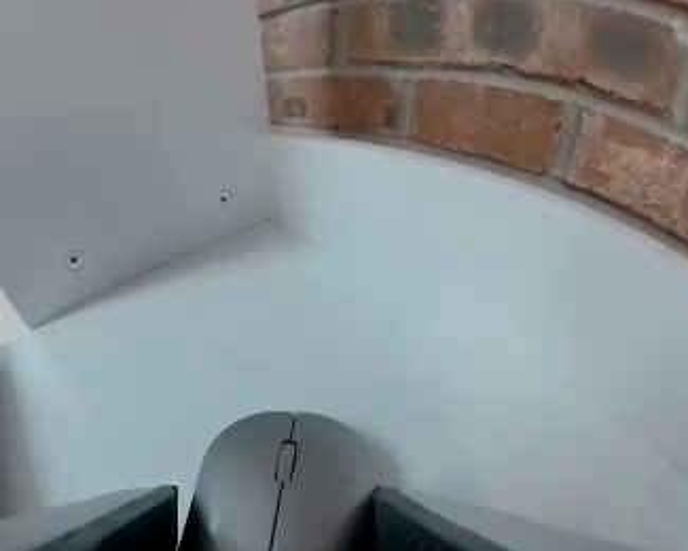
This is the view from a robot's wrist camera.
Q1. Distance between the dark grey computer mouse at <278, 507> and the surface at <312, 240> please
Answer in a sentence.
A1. A string stretched from the dark grey computer mouse at <278, 507> to the surface at <312, 240> would measure 21.0 cm.

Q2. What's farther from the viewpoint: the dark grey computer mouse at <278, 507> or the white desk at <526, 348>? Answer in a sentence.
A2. Between the dark grey computer mouse at <278, 507> and the white desk at <526, 348>, the one lying at greater depth is the white desk.

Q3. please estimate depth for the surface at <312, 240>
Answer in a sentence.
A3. In camera coordinates, the surface at <312, 240> has a depth of 26.0 cm.

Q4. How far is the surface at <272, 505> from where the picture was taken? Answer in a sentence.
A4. The range from the camera to the surface at <272, 505> is 7.1 cm.

